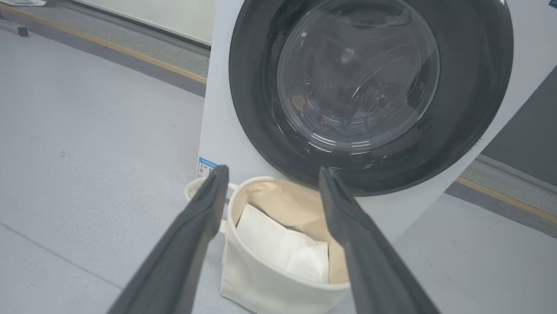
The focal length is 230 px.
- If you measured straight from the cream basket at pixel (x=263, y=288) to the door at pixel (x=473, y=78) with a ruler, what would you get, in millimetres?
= 524
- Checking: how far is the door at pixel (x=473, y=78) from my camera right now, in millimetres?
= 358
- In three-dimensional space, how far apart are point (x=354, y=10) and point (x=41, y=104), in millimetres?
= 1226
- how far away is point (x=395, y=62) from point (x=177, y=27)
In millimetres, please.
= 1506
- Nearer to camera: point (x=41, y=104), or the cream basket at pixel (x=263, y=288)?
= cream basket at pixel (x=263, y=288)
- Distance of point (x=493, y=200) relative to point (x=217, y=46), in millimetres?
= 1448
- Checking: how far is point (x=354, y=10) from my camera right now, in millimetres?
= 394
